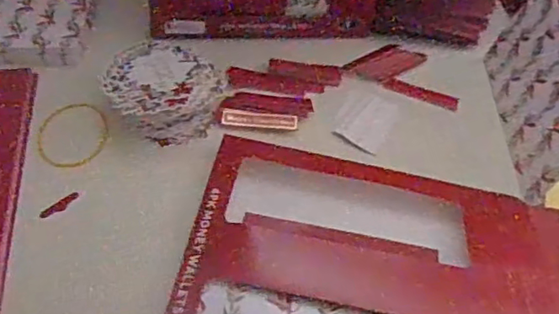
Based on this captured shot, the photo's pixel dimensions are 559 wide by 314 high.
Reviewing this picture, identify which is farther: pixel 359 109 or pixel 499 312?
pixel 359 109

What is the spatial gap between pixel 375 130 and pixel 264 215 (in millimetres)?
133

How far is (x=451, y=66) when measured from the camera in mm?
527

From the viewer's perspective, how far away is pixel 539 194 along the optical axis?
0.41m

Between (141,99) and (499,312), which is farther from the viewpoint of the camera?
(141,99)

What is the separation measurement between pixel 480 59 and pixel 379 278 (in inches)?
10.43

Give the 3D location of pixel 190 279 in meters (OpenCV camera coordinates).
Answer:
(-0.054, 0.072, 0.336)

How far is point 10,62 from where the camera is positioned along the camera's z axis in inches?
17.42

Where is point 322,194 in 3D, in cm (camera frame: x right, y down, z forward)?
(2.7, 2.4, 40.0)

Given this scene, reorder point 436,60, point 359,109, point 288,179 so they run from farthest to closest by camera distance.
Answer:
1. point 436,60
2. point 359,109
3. point 288,179

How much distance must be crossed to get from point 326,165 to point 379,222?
2.14 inches

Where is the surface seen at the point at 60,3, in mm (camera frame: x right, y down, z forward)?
(-208, -145, 502)

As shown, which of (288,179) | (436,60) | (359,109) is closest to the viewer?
(288,179)

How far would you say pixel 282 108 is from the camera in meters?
0.46

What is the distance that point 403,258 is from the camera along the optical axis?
1.238 ft

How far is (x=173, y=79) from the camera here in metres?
0.42

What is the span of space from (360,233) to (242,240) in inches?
3.14

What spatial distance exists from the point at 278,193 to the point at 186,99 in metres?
0.09

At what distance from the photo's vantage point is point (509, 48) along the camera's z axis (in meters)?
0.50

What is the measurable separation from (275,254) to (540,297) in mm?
157

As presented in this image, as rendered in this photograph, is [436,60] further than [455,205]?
Yes

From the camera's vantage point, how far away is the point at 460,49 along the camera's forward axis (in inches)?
21.42

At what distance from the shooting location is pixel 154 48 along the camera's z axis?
436mm
